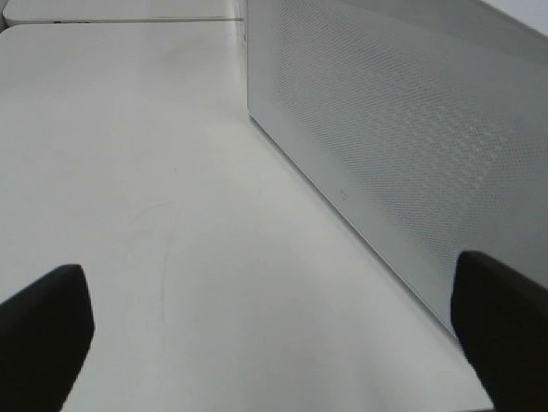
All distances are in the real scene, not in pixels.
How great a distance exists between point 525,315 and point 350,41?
28.7 centimetres

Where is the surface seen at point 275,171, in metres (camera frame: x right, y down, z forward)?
(0.002, -0.038, 0.504)

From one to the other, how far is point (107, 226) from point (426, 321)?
308mm

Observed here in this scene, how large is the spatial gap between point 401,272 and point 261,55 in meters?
0.255

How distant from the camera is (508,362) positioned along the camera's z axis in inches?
3.95

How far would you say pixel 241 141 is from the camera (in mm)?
532

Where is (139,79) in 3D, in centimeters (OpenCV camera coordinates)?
(-17.7, -16.7, 60.2)

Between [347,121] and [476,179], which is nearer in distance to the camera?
[476,179]

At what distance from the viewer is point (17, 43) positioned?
64.5 cm

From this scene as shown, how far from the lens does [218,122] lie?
0.553m

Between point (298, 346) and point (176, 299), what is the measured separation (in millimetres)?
112

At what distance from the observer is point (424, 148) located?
1.055 feet

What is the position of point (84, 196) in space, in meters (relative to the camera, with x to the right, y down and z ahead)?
(-0.194, -0.010, 0.472)

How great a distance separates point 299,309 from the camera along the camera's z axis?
401mm

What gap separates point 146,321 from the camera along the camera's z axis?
1.279 feet

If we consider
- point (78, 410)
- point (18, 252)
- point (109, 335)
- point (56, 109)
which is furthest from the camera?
point (56, 109)

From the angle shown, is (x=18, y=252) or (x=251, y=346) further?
(x=18, y=252)

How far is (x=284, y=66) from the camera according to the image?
439mm

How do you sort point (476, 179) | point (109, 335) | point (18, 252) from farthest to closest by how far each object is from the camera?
point (18, 252), point (109, 335), point (476, 179)

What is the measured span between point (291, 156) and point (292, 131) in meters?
0.038

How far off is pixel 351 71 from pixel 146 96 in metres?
0.319

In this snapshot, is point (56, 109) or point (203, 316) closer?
point (203, 316)

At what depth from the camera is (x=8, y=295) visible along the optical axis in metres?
0.401
